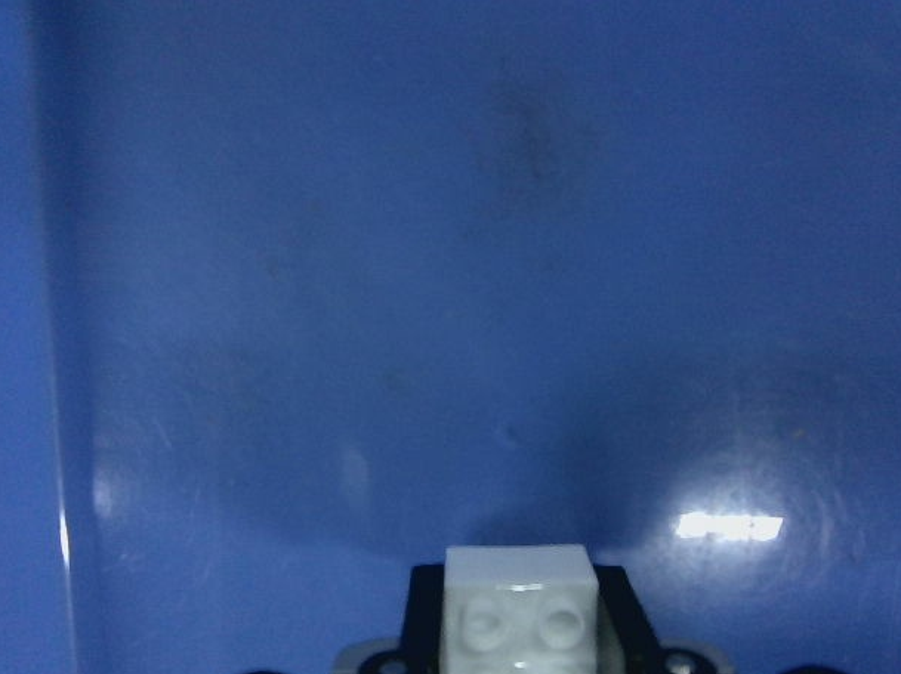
> What is the fingertip distance to the block at 518,627? Reply in plain English.
Something like 0.6 in.
